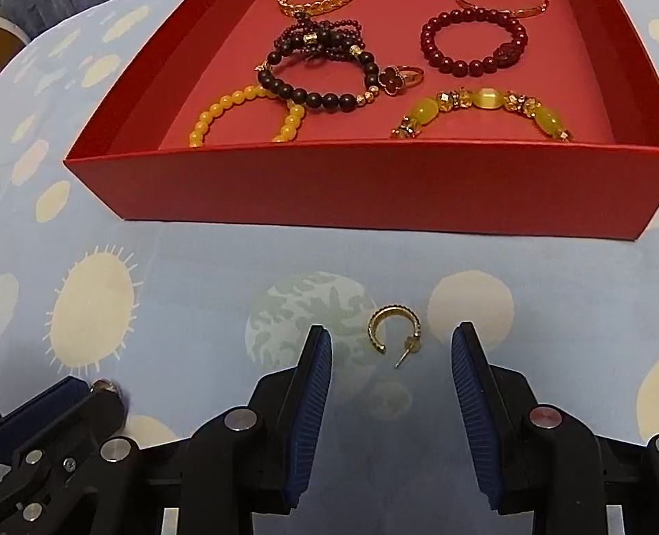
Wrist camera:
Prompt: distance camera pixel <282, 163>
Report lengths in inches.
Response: About 5.3 in from the camera.

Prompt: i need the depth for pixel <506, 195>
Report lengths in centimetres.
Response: That's 12.4 cm.

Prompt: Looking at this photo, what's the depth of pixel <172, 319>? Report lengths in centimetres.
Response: Its depth is about 17.0 cm.

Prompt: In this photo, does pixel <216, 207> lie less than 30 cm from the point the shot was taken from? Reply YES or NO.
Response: YES

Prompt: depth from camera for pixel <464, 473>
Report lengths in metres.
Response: 0.115 m from the camera.

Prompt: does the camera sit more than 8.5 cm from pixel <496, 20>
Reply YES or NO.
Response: YES

